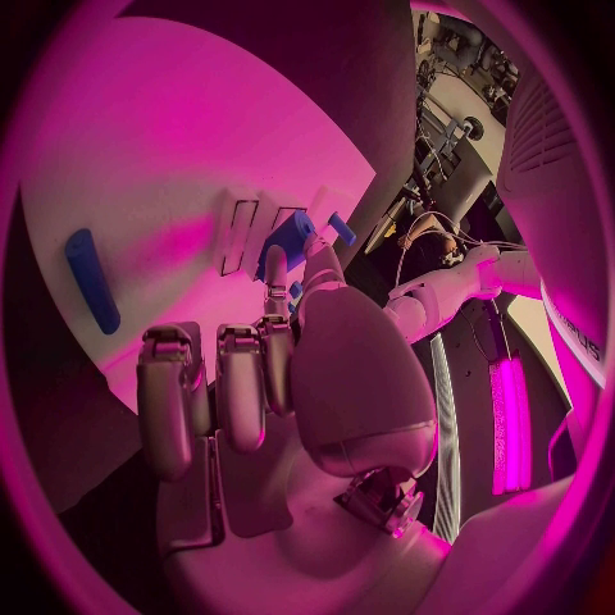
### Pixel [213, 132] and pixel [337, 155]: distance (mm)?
131

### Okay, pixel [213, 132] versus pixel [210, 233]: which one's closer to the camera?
pixel [213, 132]

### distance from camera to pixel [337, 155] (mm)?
150

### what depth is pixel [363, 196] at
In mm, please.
294

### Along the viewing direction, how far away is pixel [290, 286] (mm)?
290

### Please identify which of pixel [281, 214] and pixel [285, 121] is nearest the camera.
pixel [285, 121]

